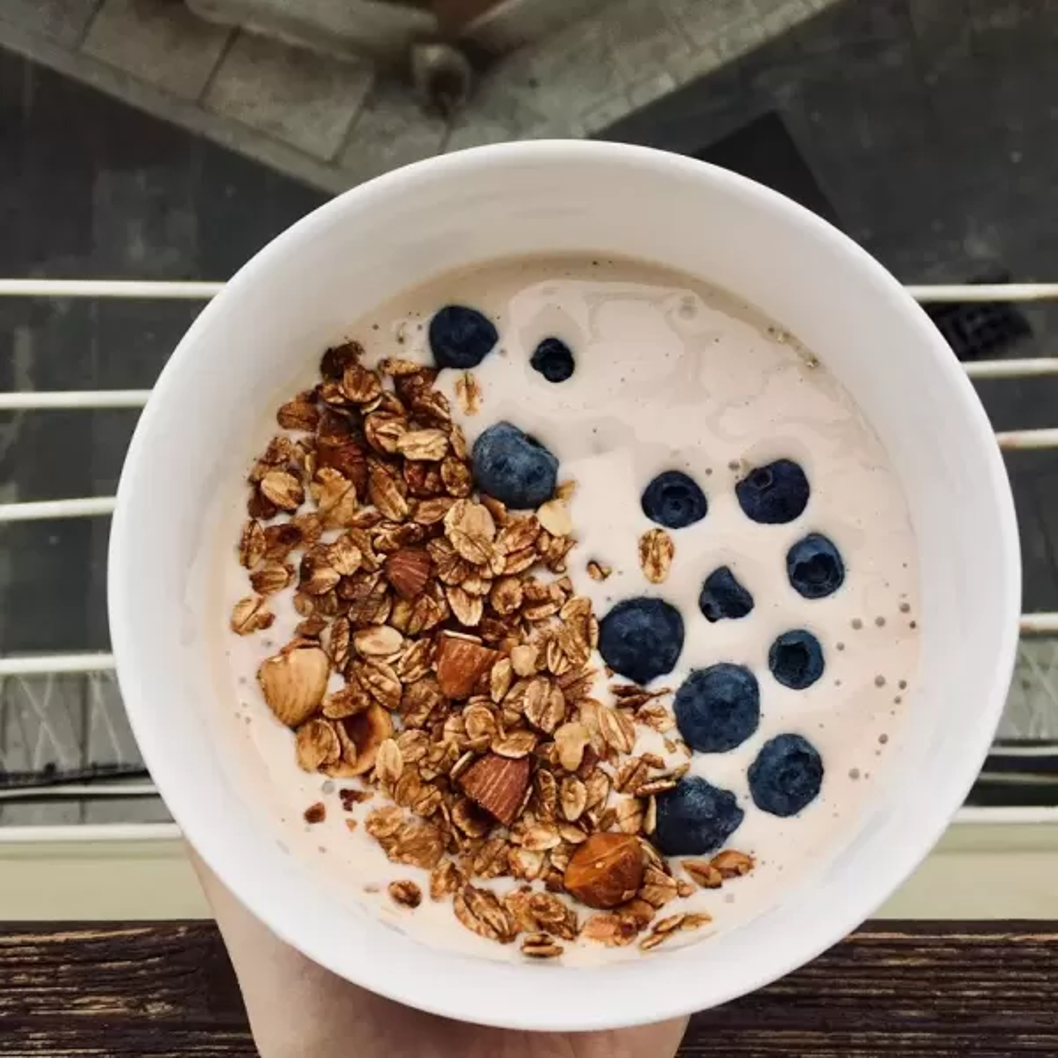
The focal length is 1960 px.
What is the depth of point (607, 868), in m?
0.33
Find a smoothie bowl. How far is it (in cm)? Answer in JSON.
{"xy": [561, 588], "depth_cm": 33.9}
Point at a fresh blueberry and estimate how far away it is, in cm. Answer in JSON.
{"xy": [640, 639], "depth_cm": 33.5}
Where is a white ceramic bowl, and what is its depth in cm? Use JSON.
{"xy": [625, 226], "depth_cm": 32.7}
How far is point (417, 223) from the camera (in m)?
0.32
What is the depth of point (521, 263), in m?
0.34
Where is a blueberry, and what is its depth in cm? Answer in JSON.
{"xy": [695, 819], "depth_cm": 33.1}
